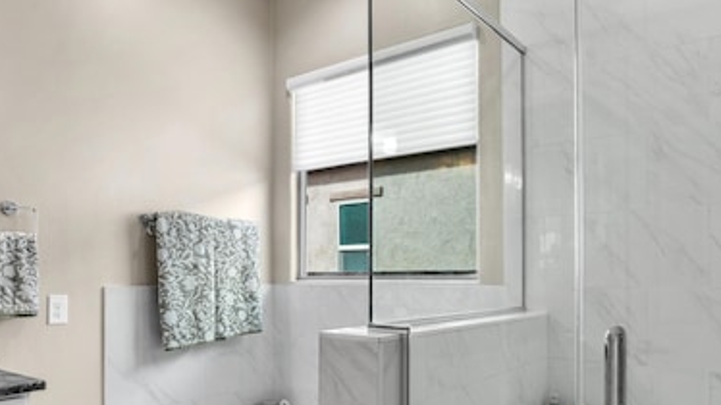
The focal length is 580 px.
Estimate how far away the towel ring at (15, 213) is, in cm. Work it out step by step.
Edges: (0, 209), (38, 222)
True size ≈ 16.0 cm
Apparent size = √((38 − 0)² + (222 − 209)²) = 40 px
Depth = focal length × true size ÷ apparent size = 580 × 16.0 ÷ 40 = 232.0 cm
